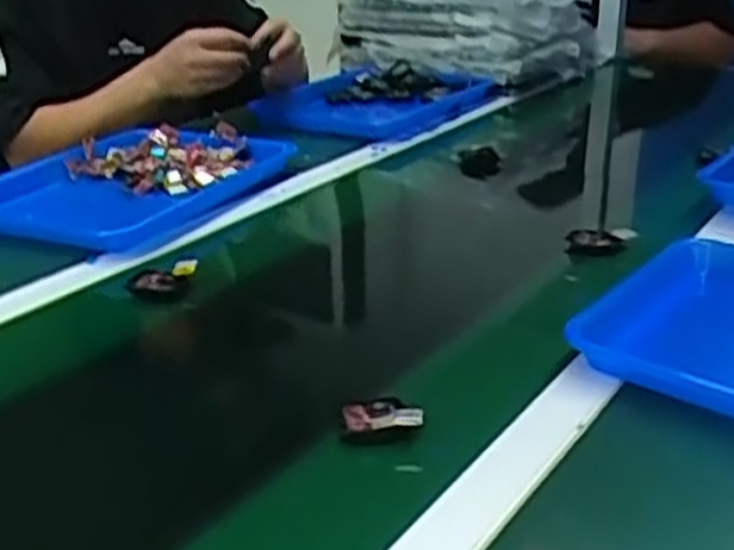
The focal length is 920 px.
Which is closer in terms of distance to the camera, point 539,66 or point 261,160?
point 261,160

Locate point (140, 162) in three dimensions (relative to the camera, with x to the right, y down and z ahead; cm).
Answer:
(-25.2, -12.5, 103.4)

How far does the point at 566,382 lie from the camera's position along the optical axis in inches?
24.67

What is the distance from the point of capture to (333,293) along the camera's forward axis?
252.1 cm

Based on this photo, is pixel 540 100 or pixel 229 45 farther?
pixel 540 100

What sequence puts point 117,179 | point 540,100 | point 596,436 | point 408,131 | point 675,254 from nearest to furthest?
point 596,436 → point 675,254 → point 117,179 → point 408,131 → point 540,100

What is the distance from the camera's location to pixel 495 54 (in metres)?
1.315

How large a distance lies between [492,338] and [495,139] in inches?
28.72

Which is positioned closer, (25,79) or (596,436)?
(596,436)

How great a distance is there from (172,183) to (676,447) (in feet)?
2.038

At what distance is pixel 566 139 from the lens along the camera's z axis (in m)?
1.535

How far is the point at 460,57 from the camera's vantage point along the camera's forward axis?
4.502 feet

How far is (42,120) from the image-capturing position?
3.936ft

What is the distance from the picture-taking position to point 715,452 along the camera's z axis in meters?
0.586

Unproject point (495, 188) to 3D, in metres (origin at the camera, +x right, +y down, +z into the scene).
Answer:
(0.206, -0.139, 1.481)

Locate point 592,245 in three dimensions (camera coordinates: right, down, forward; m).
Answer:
(0.210, -0.027, 0.854)

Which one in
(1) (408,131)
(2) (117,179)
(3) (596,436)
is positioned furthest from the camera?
(1) (408,131)

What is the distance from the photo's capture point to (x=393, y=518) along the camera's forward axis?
57.0cm

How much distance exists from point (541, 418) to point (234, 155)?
61.3cm

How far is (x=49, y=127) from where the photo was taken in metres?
1.204

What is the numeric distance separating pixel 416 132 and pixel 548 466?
716 millimetres

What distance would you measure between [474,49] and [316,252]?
41.65 inches

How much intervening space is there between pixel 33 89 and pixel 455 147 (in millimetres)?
611
